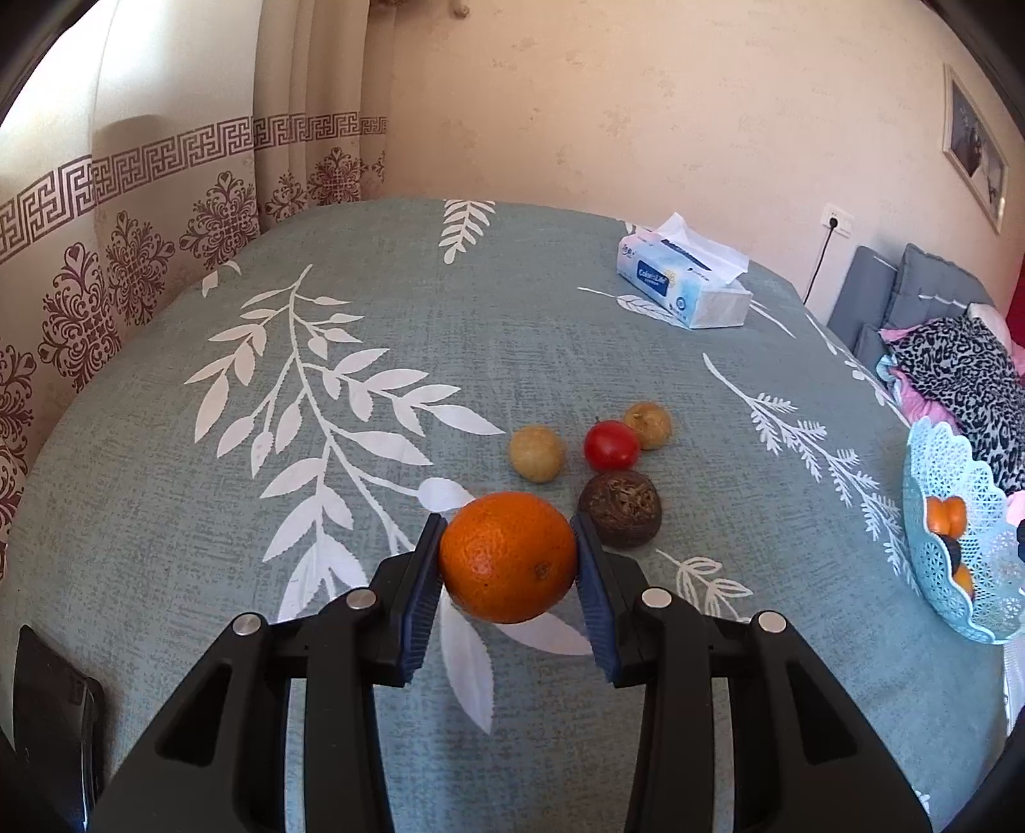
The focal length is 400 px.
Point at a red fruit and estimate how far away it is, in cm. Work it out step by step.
Location: (610, 443)
Edges: (583, 447), (638, 442)
Size in pixels = √((638 − 583)² + (447 − 442)²) = 55 px
True size ≈ 2.8 cm
Distance = focal length × true size ÷ size in pixels = 400 × 2.8 ÷ 55 = 20.4 cm
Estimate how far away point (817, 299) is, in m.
1.139
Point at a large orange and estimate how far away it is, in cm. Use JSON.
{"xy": [507, 559], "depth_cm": 9.4}
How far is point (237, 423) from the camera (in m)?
0.186
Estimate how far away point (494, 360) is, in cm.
25.5
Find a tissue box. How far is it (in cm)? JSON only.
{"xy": [656, 264], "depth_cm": 33.9}
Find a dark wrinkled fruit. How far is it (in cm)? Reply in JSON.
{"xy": [621, 502], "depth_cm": 16.3}
